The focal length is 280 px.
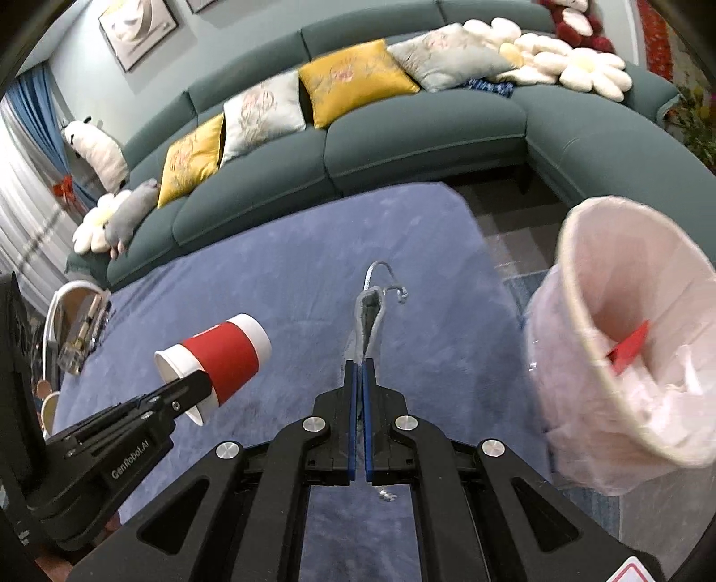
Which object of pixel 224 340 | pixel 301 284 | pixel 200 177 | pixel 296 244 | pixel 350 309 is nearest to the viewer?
pixel 224 340

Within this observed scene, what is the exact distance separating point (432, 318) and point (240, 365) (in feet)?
0.597

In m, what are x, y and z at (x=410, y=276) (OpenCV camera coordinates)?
(0.057, -0.027, 0.309)

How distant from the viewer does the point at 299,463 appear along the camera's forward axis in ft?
0.208

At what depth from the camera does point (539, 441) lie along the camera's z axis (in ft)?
0.554

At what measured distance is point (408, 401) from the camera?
22.9 centimetres

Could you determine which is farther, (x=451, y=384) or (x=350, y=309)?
(x=350, y=309)

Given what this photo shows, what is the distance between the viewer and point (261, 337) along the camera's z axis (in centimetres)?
20.9

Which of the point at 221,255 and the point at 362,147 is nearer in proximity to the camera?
the point at 221,255

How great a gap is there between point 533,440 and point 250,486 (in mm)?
212

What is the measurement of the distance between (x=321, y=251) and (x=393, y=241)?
103 millimetres

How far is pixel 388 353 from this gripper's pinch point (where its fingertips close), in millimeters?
137

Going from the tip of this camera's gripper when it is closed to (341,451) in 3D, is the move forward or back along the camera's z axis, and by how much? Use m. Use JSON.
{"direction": "back", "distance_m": 0.057}

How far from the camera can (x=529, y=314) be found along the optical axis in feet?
0.795

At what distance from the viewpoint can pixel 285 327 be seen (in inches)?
12.77

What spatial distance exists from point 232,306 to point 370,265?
0.212m

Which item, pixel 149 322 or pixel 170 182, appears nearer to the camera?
pixel 149 322

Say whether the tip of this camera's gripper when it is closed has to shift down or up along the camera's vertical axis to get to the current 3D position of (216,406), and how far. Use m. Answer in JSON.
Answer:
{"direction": "down", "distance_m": 0.036}

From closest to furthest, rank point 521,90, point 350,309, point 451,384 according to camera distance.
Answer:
point 451,384 < point 350,309 < point 521,90

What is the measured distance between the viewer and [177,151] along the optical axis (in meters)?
1.047

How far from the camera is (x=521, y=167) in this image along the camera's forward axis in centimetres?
88.4

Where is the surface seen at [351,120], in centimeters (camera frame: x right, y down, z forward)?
(-2.9, -63.8, 83.3)

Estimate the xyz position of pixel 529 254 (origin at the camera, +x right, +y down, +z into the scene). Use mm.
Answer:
(558, -155, 784)

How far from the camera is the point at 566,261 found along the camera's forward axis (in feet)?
0.476

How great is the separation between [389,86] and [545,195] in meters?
0.758

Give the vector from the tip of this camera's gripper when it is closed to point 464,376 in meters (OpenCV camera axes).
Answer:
(0.090, 0.030, 0.096)

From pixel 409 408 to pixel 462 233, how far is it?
220 millimetres
